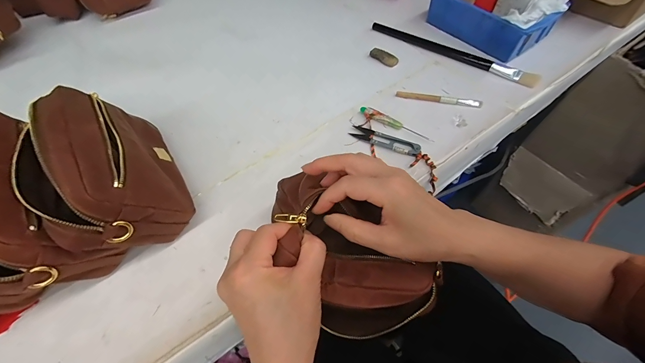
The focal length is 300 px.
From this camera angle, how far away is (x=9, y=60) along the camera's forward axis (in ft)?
1.898

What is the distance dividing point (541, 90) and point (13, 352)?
29.66 inches

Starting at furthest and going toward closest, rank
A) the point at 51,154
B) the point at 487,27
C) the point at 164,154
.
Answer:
the point at 487,27 > the point at 164,154 > the point at 51,154

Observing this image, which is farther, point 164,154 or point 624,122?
point 624,122

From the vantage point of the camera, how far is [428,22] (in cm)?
60.8

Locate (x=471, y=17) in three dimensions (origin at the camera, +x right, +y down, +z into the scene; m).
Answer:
(0.261, -0.287, 0.520)

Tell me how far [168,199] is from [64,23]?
0.609 m

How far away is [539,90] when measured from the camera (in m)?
0.480

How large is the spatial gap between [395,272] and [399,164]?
17.2 centimetres

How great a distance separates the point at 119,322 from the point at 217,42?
51.1 centimetres

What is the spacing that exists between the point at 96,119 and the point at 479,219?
396 mm

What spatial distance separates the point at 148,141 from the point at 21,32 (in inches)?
20.78

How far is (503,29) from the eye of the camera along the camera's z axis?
1.637 feet

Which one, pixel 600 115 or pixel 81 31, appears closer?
pixel 81 31

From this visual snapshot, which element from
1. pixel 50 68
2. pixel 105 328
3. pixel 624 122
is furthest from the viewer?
pixel 624 122

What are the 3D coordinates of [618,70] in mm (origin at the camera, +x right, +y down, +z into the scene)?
(616, -231, 619)

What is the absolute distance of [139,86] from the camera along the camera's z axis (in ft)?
1.741

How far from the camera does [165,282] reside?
331mm

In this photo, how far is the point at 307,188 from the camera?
289 mm

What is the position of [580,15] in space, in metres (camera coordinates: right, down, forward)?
(0.518, -0.332, 0.597)

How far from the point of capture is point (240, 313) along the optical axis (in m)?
0.219

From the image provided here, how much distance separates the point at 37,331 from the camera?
1.014 feet

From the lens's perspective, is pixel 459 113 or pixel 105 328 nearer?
pixel 105 328
